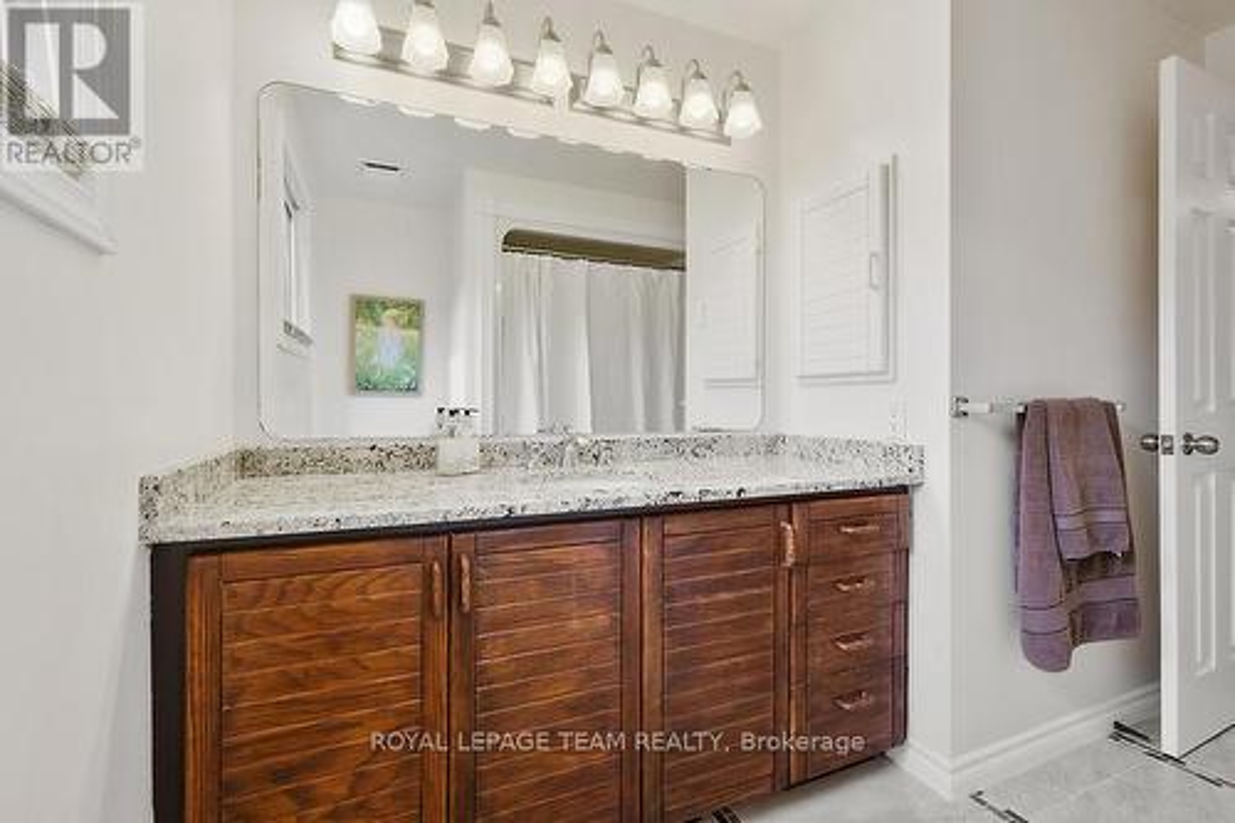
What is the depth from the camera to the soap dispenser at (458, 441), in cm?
167.5
